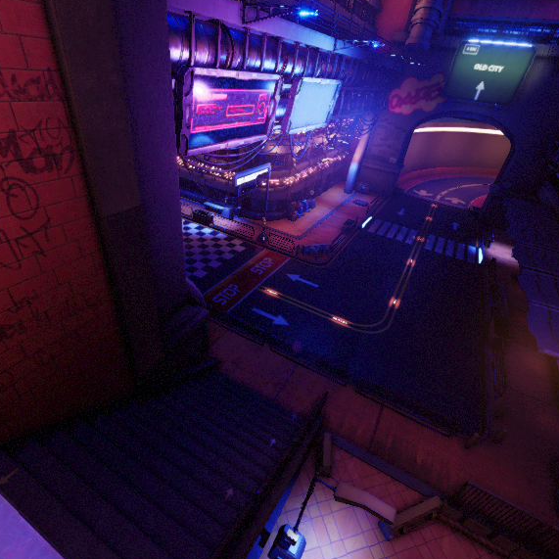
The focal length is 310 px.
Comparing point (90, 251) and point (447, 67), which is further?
point (447, 67)

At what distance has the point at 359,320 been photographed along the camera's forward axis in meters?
22.4

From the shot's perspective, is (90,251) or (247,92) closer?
(90,251)

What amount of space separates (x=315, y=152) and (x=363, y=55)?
12773 millimetres

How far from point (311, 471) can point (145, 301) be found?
9932mm

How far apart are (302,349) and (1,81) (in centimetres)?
1528

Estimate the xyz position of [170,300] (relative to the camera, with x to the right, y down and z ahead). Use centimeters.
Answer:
(-465, 90, 1331)

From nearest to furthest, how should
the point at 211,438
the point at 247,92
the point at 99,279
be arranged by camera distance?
the point at 99,279 < the point at 211,438 < the point at 247,92

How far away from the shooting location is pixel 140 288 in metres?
9.86

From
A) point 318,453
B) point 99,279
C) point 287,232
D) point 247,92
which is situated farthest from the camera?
point 287,232

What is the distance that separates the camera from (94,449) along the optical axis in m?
8.97

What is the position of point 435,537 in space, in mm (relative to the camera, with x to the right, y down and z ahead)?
(5932, 9863, 11660)

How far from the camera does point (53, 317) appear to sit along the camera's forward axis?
793cm

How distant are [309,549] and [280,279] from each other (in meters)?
17.7

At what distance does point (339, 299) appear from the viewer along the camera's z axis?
80.0 ft

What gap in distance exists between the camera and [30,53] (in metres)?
5.86

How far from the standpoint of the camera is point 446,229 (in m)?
39.3

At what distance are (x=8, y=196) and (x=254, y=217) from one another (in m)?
28.8

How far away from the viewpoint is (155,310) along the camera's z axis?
10851mm

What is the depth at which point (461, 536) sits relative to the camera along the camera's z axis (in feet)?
38.7

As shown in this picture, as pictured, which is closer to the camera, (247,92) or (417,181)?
(247,92)

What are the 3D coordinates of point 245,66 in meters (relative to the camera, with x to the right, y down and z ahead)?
(-1.55, -9.60, 14.48)

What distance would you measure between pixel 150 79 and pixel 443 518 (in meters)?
18.3
